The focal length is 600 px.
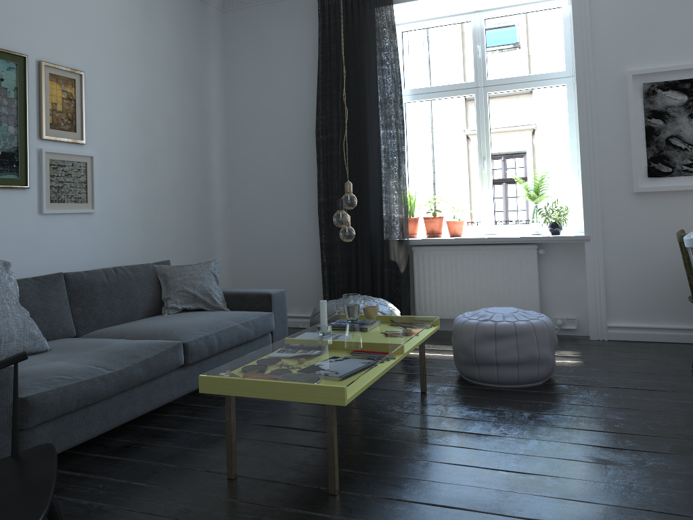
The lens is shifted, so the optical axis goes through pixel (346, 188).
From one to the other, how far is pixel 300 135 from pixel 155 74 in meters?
1.34

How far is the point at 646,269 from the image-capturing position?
4.30m

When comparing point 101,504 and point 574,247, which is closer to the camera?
point 101,504

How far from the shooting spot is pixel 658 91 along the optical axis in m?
4.30

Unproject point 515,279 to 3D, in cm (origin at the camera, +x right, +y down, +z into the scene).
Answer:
(132, 71, 466)

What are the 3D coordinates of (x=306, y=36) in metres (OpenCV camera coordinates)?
(-0.36, -1.37, 5.38)

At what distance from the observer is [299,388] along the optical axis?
210cm

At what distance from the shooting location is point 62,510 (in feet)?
6.78

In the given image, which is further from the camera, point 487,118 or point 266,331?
point 487,118

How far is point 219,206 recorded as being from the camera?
18.1 ft

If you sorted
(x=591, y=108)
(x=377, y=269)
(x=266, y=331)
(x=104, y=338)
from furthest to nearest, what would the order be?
1. (x=377, y=269)
2. (x=591, y=108)
3. (x=266, y=331)
4. (x=104, y=338)

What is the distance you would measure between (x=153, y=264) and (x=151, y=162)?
937 millimetres

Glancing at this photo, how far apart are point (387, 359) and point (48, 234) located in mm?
2402

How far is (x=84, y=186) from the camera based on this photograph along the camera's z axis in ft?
13.2

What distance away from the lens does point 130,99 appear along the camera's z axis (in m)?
4.50

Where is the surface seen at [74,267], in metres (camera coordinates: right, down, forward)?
(-1.79, 0.51, 3.92)

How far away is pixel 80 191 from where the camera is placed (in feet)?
13.1

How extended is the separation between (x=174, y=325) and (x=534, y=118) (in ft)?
11.1

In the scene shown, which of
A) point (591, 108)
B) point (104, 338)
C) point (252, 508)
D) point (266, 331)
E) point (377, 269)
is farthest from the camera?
point (377, 269)

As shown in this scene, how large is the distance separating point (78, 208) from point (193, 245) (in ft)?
4.24

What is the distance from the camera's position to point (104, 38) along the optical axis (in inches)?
168

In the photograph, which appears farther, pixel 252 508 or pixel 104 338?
pixel 104 338

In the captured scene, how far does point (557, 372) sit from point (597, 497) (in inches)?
63.7
